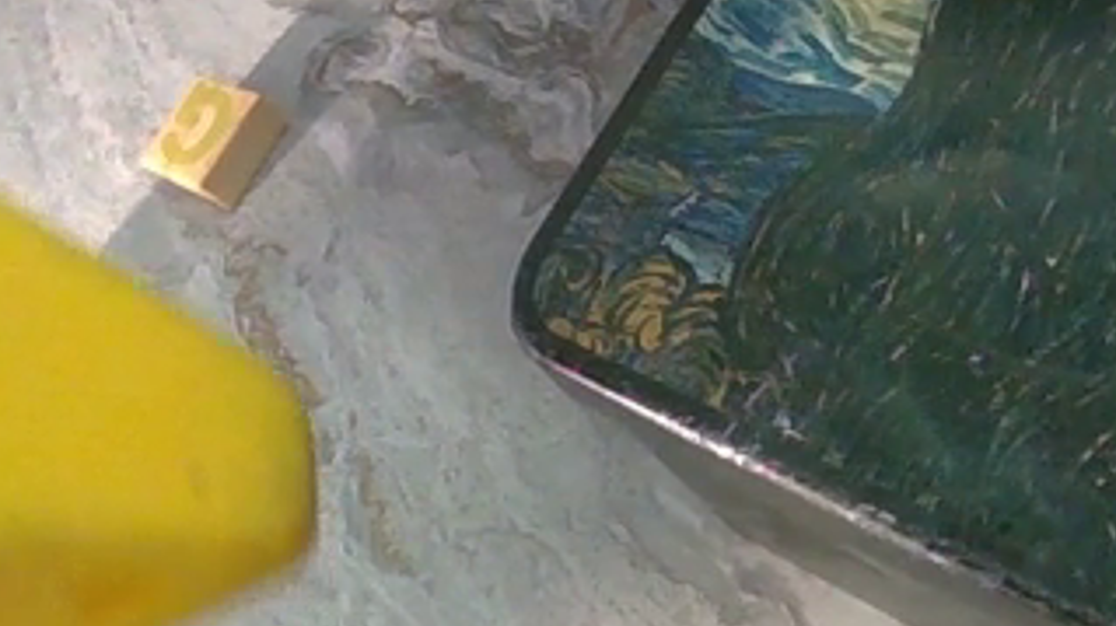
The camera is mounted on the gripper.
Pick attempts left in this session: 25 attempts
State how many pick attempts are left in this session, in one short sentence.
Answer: There are 25 attempts left in this session.
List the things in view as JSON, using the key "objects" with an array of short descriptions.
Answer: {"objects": ["small tan block with a yellowish symbol", "smooth yellow object at the left edge", "rounded-corner item with a swirling painted design", "grey marbled surface"]}
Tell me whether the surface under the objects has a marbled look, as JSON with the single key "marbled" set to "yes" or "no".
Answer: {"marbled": "yes"}
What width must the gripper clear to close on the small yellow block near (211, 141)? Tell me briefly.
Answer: The physical width of the small yellow block near (211, 141) comes out to 3.2 centimetres.
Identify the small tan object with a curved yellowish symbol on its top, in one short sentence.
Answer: It is a small wooden block.
